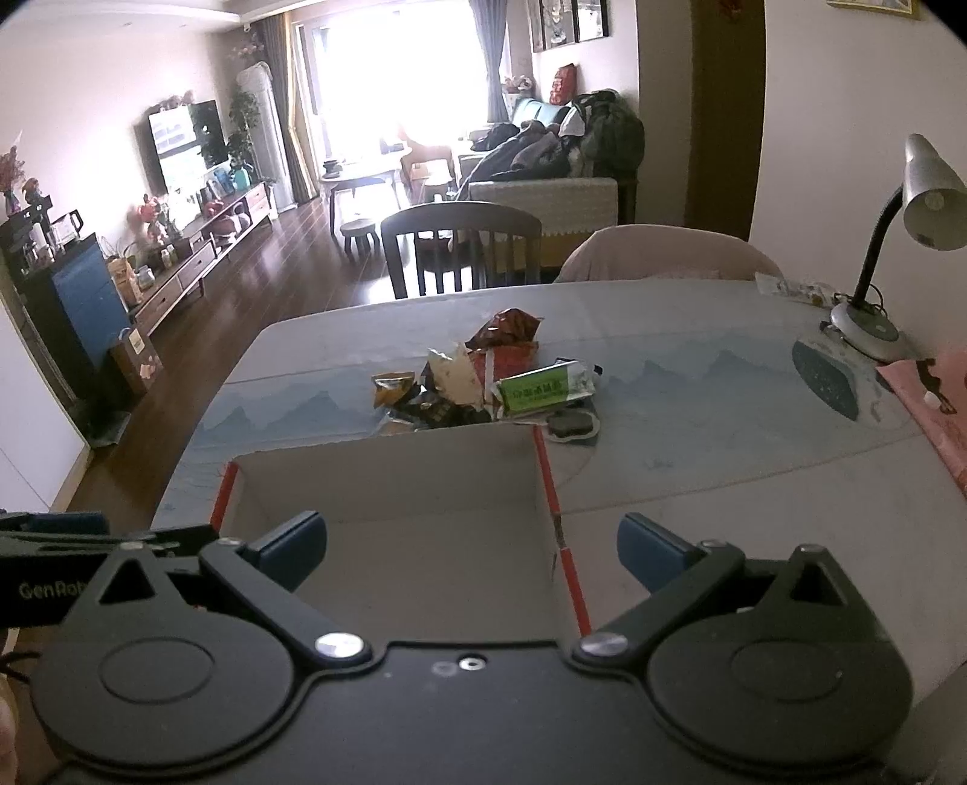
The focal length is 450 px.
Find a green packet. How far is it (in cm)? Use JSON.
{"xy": [562, 383], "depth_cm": 50.3}
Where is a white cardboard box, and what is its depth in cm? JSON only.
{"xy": [441, 524], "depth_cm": 41.5}
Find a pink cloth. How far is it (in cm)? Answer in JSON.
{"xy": [633, 252], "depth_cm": 87.7}
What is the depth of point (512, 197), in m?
1.836
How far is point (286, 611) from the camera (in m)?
0.063
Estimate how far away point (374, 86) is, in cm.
363.0
